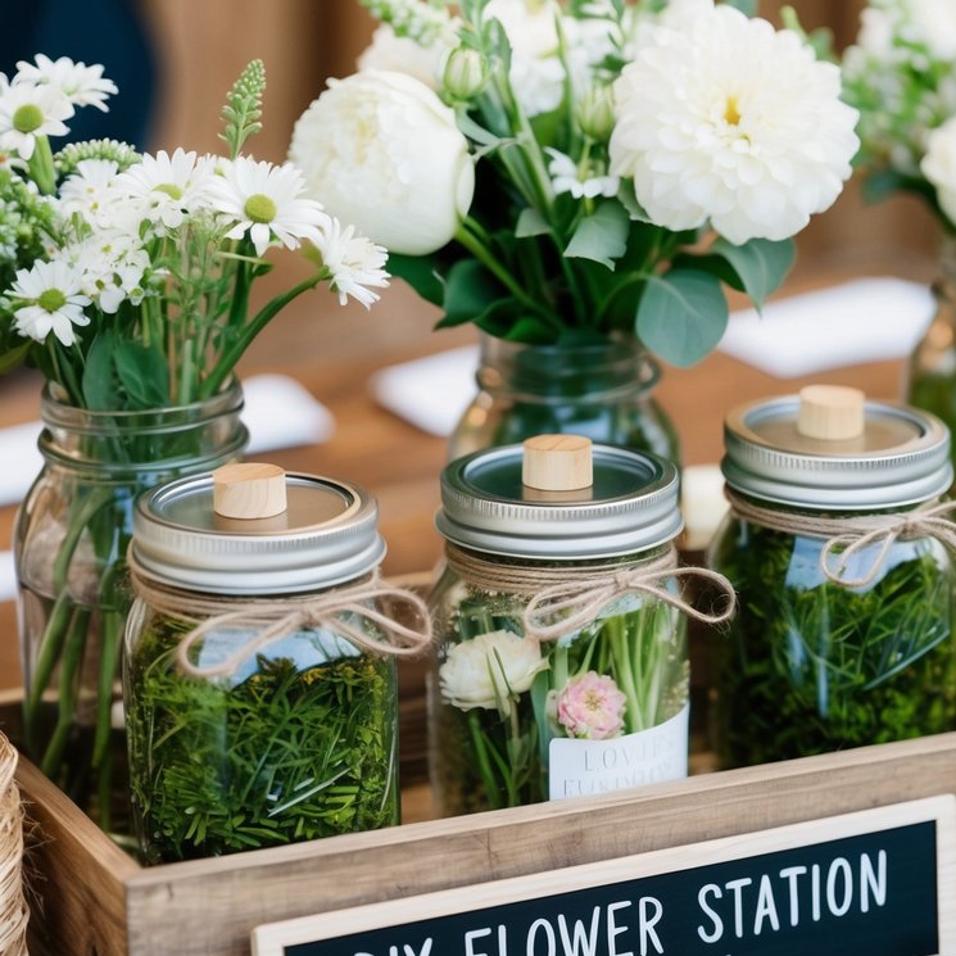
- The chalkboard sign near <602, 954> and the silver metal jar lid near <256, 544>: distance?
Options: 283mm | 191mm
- 191mm
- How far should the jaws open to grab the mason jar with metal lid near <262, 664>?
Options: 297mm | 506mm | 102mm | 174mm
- 102mm
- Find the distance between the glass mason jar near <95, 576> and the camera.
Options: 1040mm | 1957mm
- 1040mm
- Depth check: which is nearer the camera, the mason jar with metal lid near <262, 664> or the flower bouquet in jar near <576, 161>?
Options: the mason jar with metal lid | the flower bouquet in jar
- the mason jar with metal lid
